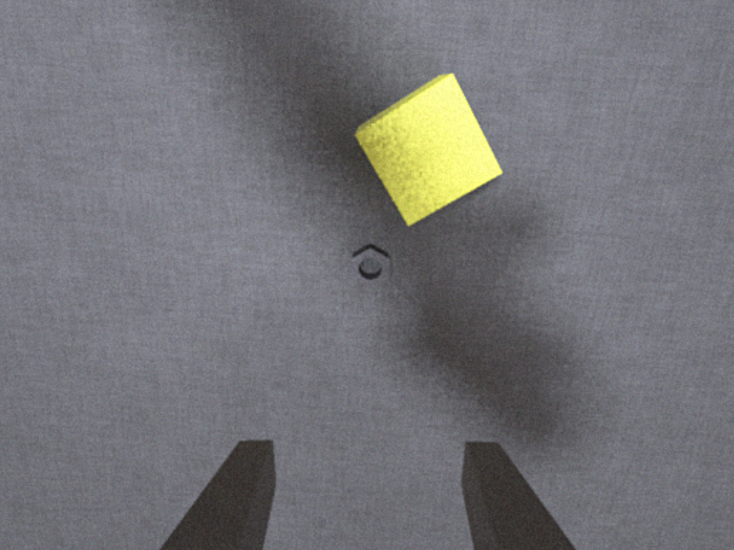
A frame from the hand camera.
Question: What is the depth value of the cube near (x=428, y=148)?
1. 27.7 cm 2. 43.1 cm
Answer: 1.

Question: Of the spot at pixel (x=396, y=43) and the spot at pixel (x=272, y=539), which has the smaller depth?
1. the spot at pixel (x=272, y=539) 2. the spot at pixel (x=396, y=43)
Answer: 2.

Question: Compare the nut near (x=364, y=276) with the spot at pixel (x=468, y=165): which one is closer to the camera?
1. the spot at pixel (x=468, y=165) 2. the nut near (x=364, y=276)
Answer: 1.

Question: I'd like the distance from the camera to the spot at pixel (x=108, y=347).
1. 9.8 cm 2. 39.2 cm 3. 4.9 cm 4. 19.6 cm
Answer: 2.

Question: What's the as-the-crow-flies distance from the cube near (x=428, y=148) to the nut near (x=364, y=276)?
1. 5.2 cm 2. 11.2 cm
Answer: 2.

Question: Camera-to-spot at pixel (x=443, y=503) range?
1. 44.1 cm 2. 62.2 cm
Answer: 1.

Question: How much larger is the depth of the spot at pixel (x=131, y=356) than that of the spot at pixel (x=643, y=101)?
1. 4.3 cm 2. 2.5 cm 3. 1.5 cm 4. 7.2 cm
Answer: 4.

